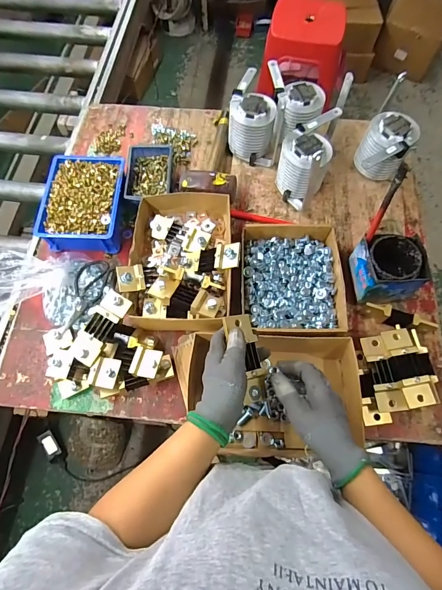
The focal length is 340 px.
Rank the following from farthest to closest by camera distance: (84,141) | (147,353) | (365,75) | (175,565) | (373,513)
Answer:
(365,75), (84,141), (147,353), (373,513), (175,565)

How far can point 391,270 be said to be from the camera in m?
0.676

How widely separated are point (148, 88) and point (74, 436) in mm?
1745

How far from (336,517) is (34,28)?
143.4 centimetres

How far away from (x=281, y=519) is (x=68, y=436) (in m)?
1.169

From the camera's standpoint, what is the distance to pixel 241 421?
0.558 m

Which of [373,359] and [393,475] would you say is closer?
[373,359]

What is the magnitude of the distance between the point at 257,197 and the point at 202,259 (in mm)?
211

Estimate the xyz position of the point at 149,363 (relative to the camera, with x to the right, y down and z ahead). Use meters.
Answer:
(-0.118, 0.112, 0.567)

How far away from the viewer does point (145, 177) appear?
750mm

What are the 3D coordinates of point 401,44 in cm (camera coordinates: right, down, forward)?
(96.1, -133.6, 183.9)

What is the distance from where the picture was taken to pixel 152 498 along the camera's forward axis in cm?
36.3

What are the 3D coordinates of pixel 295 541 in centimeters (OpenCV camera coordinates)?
(5.5, 18.2, 25.5)

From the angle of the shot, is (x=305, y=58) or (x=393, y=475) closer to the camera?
(x=393, y=475)

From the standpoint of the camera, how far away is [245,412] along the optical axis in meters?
0.558

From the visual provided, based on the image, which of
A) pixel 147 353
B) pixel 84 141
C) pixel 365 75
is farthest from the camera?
pixel 365 75

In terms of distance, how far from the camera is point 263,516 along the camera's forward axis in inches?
10.83

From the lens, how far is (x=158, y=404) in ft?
1.937

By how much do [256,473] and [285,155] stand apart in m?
0.564

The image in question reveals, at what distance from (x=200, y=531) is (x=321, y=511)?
10.5cm

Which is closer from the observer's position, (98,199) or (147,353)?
(147,353)

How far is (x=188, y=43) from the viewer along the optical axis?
2128 millimetres

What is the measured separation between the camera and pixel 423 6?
1717 millimetres
